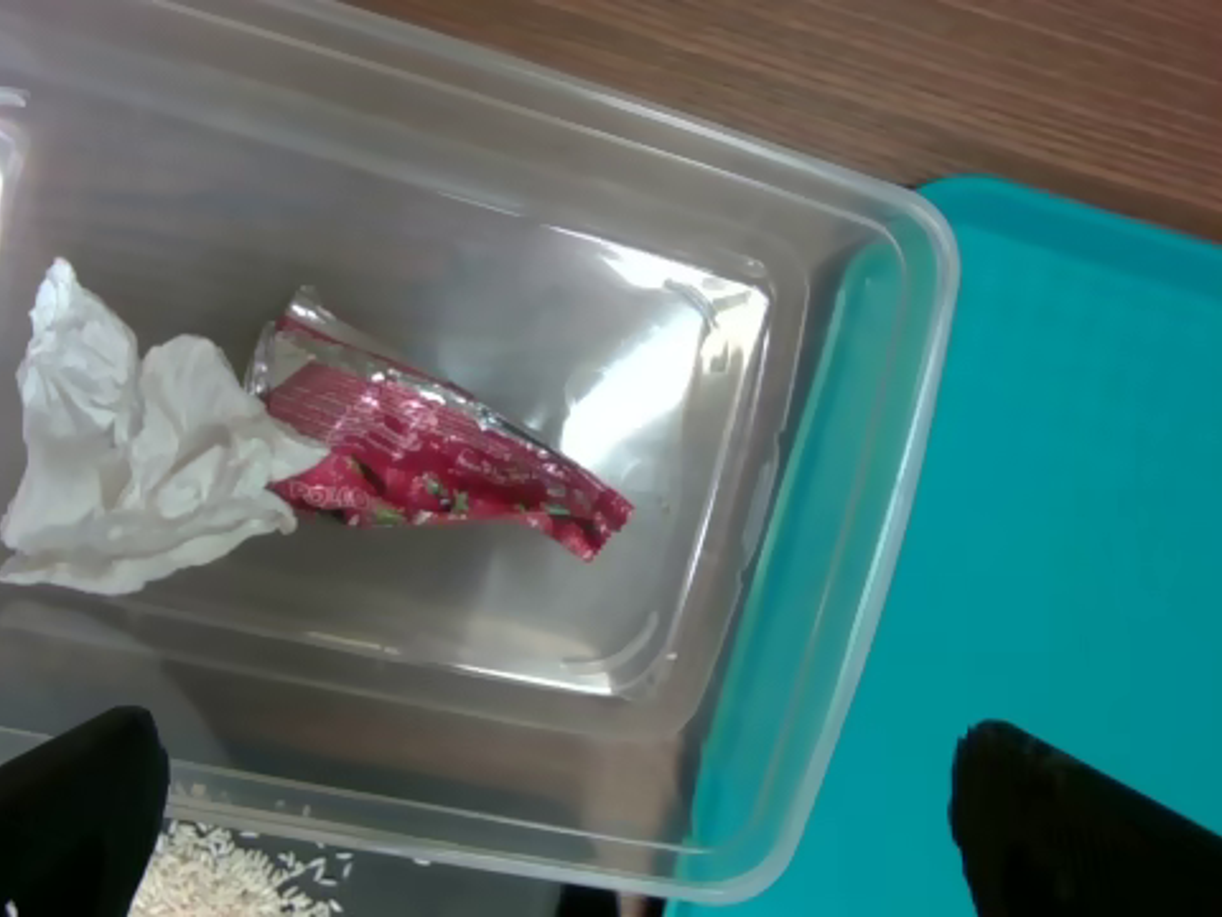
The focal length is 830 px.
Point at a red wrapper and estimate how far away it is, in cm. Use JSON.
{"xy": [434, 462], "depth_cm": 25.9}
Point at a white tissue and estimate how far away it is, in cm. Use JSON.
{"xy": [161, 449], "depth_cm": 23.9}
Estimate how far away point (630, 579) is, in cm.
30.7
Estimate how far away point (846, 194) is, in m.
0.196
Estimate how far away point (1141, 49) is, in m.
0.308
